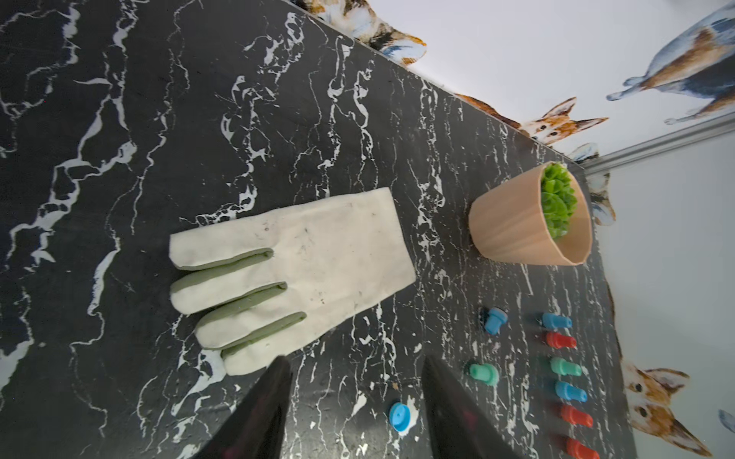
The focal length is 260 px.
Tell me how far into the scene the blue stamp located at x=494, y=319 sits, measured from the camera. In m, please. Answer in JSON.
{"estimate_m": 0.399}
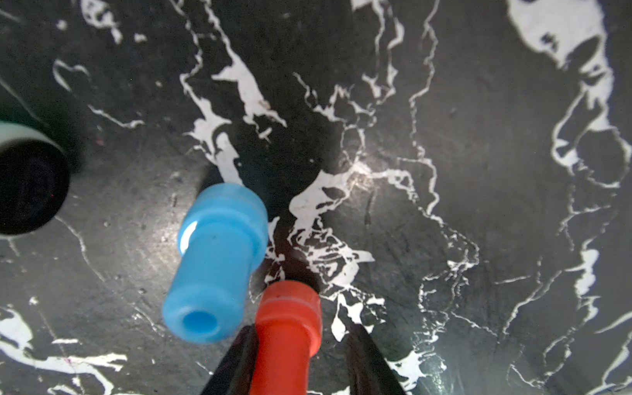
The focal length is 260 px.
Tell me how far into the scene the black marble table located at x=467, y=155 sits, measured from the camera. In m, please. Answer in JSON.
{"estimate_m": 0.088}
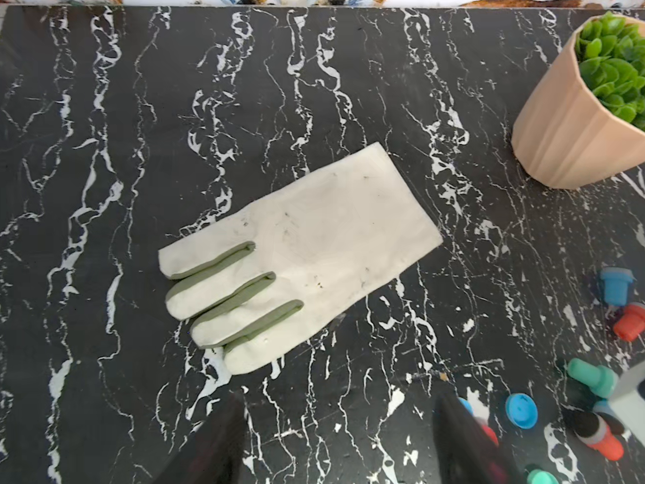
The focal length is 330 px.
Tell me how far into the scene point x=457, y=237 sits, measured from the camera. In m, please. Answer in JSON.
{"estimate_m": 0.349}
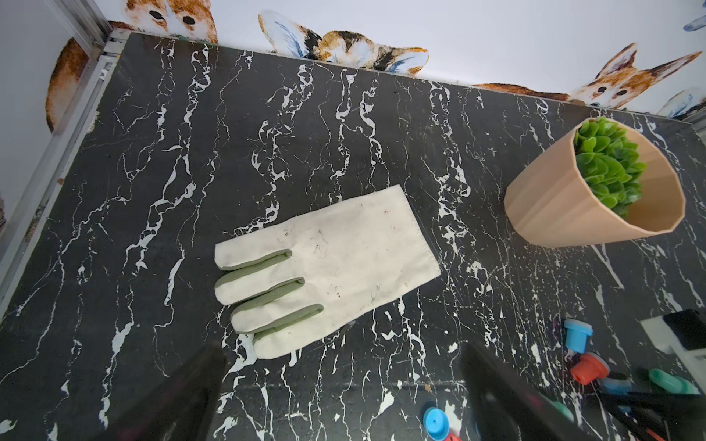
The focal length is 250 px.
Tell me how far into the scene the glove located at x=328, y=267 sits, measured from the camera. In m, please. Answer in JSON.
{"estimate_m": 0.296}
